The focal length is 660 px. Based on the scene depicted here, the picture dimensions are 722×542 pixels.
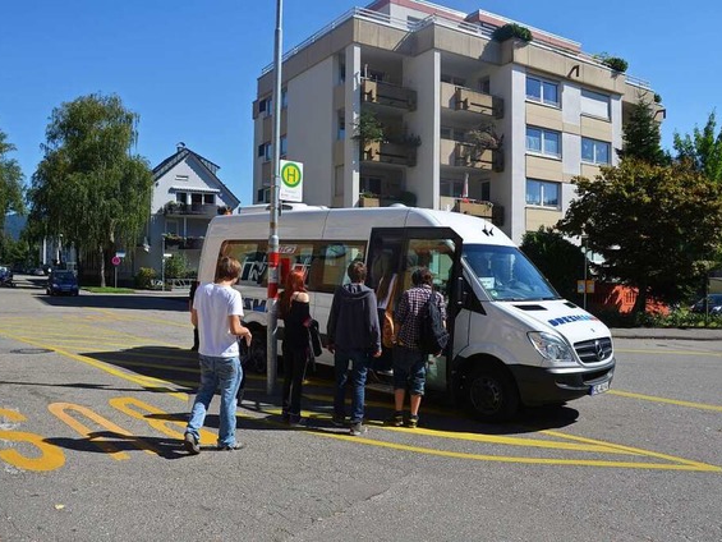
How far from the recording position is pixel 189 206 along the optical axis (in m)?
58.4

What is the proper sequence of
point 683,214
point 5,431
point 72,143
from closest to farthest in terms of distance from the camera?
point 5,431 → point 683,214 → point 72,143

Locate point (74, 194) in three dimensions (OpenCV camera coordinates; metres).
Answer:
(-19.91, -5.29, 46.10)

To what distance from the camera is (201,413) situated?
19.0ft

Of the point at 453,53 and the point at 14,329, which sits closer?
the point at 14,329

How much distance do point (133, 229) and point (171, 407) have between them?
43654 mm

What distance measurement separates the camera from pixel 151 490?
486 cm

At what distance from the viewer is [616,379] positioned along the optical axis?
35.7ft

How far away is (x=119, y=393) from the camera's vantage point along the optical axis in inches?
331

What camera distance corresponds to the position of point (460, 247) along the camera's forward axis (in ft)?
24.9

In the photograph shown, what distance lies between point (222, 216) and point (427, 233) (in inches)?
180

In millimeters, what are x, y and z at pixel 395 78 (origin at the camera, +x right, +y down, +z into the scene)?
(1728, -9624, 32949)

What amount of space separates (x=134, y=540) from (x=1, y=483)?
1.65 meters

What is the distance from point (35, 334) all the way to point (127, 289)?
3476 cm

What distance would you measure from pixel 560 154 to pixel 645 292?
11309 mm

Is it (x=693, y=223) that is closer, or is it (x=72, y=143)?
(x=693, y=223)

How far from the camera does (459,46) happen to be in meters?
31.3

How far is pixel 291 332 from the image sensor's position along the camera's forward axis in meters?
6.81

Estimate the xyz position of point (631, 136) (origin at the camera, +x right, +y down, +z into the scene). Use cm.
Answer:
(1335, -664, 3230)

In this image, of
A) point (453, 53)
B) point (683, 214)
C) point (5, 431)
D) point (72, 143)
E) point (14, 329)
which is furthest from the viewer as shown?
point (72, 143)

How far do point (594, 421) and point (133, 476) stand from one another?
505cm

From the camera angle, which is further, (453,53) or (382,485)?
(453,53)

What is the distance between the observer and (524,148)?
32868 mm
